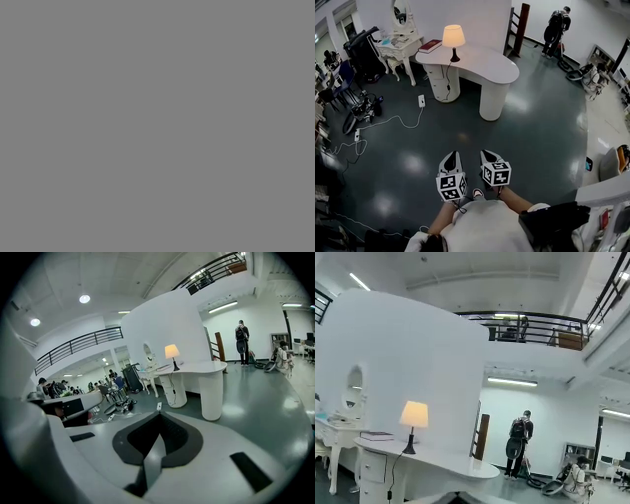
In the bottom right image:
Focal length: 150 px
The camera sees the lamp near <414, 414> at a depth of 35.8 in.
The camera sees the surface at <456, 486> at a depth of 28.9 in.
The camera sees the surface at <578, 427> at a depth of 134.3 in.
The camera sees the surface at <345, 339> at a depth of 84.3 in.
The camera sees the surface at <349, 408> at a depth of 64.4 in.
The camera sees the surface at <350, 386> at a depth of 70.4 in.
